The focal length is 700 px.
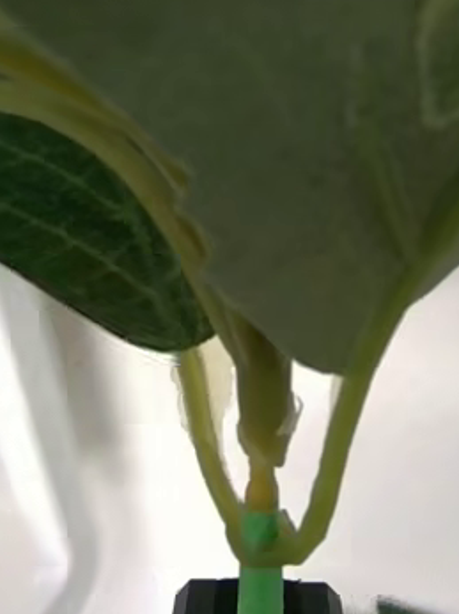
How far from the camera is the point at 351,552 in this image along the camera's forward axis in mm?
292

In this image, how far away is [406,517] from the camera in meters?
0.278

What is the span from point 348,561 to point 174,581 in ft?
0.261

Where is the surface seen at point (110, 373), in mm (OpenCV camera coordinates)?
(-45, 25, 269)

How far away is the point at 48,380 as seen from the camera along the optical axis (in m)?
0.239

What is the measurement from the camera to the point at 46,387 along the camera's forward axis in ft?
0.785

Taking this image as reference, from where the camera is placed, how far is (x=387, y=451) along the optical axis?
263 mm

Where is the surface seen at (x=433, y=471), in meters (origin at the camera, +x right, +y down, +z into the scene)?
(0.077, 0.062, 0.264)

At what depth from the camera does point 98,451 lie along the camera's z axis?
28.9 centimetres

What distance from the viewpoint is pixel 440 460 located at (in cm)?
26.1

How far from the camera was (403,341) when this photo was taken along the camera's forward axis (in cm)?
23.9

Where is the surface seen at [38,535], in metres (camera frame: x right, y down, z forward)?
(-0.069, 0.082, 0.262)

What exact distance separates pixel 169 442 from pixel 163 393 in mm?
24

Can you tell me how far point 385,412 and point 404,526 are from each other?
56 millimetres

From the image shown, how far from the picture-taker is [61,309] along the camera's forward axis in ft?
0.849
